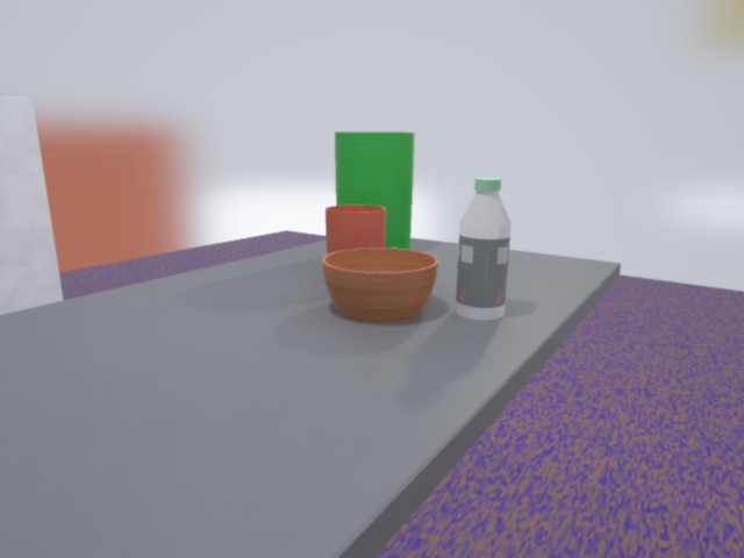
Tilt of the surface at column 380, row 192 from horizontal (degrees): 90
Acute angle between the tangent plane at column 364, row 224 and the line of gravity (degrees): 1
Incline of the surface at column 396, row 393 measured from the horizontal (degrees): 0
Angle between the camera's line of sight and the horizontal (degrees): 15
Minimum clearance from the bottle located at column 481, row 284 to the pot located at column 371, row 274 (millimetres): 24
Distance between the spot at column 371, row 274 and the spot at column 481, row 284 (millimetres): 133
